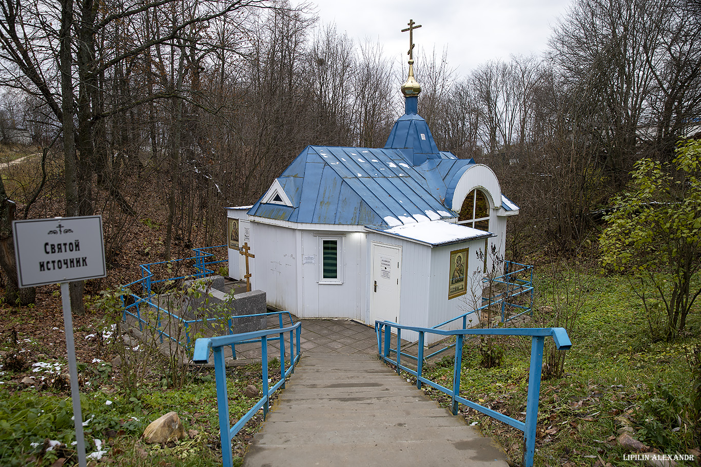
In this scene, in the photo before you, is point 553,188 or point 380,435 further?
point 553,188

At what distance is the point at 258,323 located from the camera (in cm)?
1032

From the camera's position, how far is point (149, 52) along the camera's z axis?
1234 centimetres

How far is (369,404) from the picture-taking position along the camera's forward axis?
17.4ft

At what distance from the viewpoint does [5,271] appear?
10.1m

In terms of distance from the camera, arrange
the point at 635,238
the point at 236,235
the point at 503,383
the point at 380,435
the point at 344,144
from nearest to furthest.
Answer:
the point at 380,435 < the point at 503,383 < the point at 635,238 < the point at 236,235 < the point at 344,144

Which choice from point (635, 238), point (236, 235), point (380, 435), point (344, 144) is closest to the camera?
point (380, 435)

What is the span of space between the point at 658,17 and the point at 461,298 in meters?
16.9

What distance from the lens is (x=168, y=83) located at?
1388 centimetres

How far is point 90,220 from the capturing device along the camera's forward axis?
335cm

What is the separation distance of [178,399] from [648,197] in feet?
28.2

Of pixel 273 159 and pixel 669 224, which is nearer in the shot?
pixel 669 224

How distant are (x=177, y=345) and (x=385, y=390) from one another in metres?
3.37

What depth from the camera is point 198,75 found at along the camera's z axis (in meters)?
16.5

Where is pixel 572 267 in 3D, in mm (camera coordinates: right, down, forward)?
(8789, 1341, 16328)

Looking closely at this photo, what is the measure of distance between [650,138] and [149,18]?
70.0 feet

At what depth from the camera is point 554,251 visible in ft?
60.1

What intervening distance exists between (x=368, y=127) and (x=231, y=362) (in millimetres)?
23421

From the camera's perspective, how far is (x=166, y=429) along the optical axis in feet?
13.0

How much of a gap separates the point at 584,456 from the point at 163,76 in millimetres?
15366

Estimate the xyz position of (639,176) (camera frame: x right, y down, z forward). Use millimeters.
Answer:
(5317, -1047, 7582)

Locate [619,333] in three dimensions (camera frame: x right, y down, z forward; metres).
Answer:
(5.95, 2.22, 9.13)

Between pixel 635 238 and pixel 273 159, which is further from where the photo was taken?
pixel 273 159
